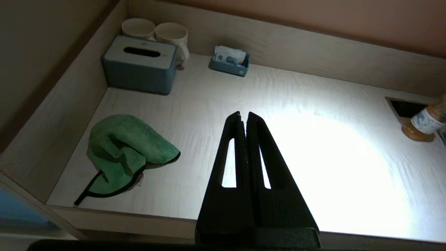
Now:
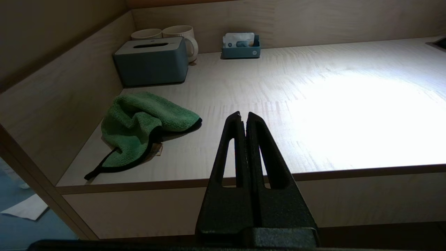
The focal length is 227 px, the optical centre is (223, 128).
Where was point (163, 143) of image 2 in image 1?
[144, 172]
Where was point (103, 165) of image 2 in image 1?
[90, 189]
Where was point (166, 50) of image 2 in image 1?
[157, 67]
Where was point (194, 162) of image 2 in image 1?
[168, 199]
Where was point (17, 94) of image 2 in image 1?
[18, 143]
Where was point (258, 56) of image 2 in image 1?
[243, 75]
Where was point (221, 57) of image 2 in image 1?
[209, 65]
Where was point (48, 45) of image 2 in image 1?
[42, 75]
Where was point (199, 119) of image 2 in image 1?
[178, 153]
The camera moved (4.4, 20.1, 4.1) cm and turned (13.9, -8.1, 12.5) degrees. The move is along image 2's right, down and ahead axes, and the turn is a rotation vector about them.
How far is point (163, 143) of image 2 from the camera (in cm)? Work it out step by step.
In image 1: (144, 172)
Lens distortion: small
Corrected for the turn = (144, 172) rotated by (-13.9, 8.1, -12.5) degrees = (191, 244)
Disparity in y = 244 - 143 = 101 px
Pixels from centre = 244 - 128 = 116 px
Depth = (focal length * move down - pixels from centre * move ahead) / disparity = (227 * 20.1 - 116 * 4.1) / 101 = (4562.7 - 475.6) / 101 = 4087.1 / 101 = 40.5 cm
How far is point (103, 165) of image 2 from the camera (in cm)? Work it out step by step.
In image 1: (90, 189)
Lens distortion: small
Corrected for the turn = (90, 189) rotated by (-13.9, 8.1, -12.5) degrees = (140, 273)
Disparity in y = 273 - 165 = 108 px
Pixels from centre = 273 - 128 = 145 px
Depth = (focal length * move down - pixels from centre * move ahead) / disparity = (227 * 20.1 - 145 * 4.1) / 108 = (4562.7 - 594.5) / 108 = 3968.2 / 108 = 36.7 cm
